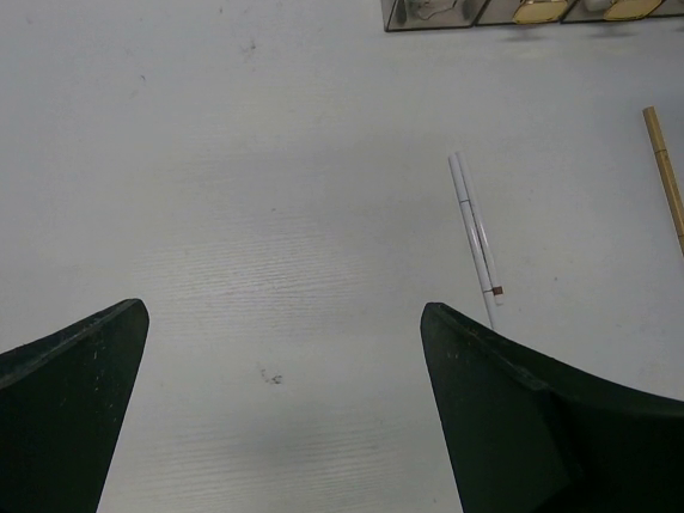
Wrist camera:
Along the viewing direction, how far away is the tan stick at (x=669, y=184), in inches? No need to be exact. Say it as you would aloud. Answer: Fifteen inches
Forward distance along the tool axis, fingertips to the pencil at (x=472, y=230), in inches? No need to be exact. Say it as you would aloud. Answer: Seven inches
The tan stick at (x=669, y=184) left of the gripper? Yes or no? Answer: No
In the left-right direction, how far is the pencil at (x=472, y=230) from the fingers, in inches? No need to be exact. Say it as you would aloud. Answer: Right: six inches
